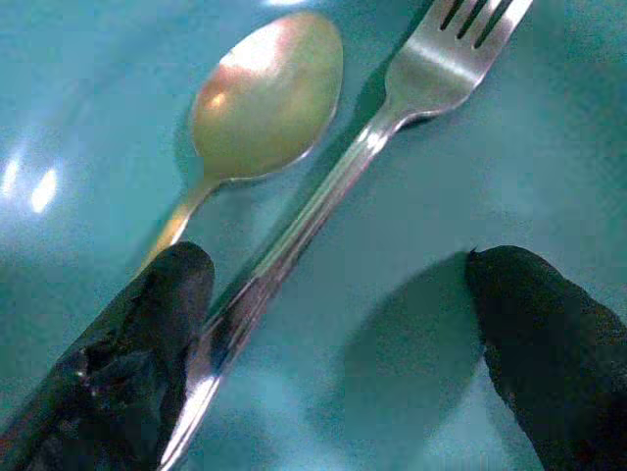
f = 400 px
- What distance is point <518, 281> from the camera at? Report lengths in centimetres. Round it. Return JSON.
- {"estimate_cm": 8}
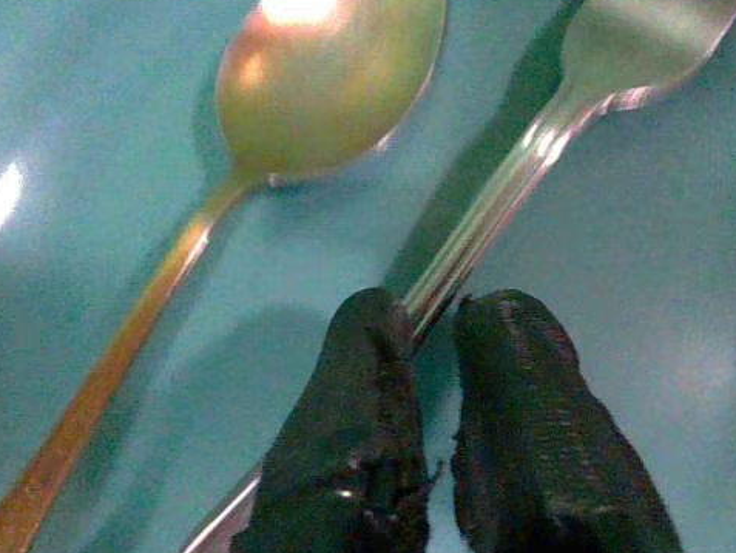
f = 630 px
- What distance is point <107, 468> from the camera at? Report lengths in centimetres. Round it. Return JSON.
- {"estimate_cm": 11}
